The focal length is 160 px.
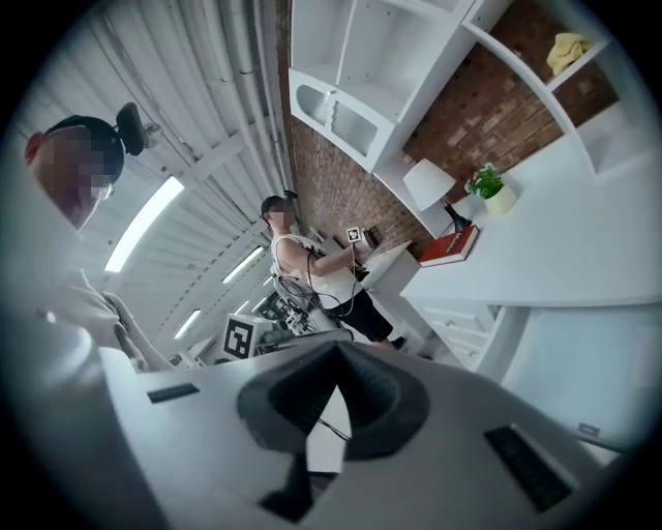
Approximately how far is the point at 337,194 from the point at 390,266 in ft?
3.40

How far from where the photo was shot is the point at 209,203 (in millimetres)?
1769

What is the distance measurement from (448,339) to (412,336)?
91.5cm

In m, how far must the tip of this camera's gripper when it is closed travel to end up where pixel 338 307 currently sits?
0.83

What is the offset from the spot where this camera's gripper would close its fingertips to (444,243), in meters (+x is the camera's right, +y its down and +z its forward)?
(0.463, -0.149, 0.488)

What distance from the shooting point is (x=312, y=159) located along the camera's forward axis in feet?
4.98

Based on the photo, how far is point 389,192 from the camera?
113.1 centimetres

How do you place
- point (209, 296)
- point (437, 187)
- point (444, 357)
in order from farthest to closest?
1. point (209, 296)
2. point (444, 357)
3. point (437, 187)

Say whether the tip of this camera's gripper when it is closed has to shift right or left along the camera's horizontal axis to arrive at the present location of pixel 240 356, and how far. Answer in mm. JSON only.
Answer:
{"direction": "left", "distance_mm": 133}

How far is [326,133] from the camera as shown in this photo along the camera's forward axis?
691 millimetres

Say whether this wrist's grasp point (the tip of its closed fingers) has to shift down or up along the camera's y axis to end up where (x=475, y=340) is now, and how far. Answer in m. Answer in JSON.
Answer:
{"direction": "down", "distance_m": 0.211}

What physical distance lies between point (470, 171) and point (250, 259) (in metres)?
3.80

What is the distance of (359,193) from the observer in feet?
4.62

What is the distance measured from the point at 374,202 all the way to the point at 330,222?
1.22 metres

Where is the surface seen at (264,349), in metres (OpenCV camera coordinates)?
(-0.101, 0.114, 0.188)

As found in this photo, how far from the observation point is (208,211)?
6.102 ft

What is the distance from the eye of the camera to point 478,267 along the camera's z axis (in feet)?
1.22

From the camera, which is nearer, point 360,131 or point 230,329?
point 230,329

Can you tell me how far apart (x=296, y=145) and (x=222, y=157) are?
841mm

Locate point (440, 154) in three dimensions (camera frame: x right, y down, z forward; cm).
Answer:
(53.8, -58.7, 63.4)

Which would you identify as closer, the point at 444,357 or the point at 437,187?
the point at 437,187

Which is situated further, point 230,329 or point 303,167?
point 303,167

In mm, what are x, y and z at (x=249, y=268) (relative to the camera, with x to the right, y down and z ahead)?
(-2882, 82, 4721)

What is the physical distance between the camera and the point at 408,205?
0.72 m

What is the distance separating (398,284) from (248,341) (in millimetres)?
1222

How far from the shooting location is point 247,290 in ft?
15.65

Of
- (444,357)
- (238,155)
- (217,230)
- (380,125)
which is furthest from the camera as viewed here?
(217,230)
